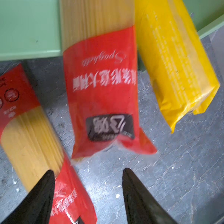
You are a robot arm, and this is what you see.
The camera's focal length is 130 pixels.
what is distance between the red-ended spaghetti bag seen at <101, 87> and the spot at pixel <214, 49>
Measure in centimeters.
56.2
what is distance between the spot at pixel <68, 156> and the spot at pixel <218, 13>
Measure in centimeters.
29.6
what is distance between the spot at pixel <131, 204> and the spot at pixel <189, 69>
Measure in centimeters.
13.2
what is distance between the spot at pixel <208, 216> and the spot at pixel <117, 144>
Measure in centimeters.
41.6
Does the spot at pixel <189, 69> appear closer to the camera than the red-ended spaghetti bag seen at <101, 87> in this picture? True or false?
False
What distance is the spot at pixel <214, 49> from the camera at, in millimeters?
496
